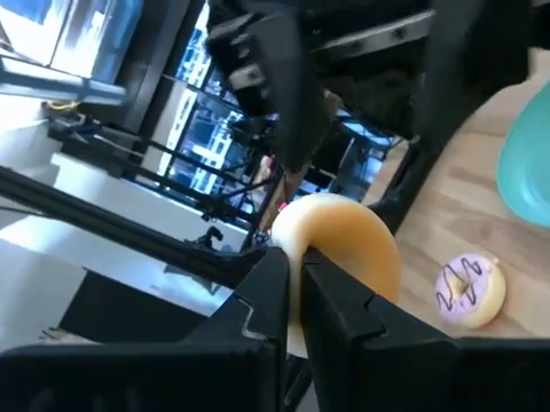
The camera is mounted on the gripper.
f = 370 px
If I'm looking through this camera, how far away is the surface at (346, 326)? I need it in m. No need to be exact. -> ~0.07 m.
From where the camera stands, is the surface at (419, 253) or the surface at (13, 70) closer? -> The surface at (419, 253).
Would the surface at (131, 329) be more than 2 m from the camera in this shot? Answer yes or no. -> Yes.
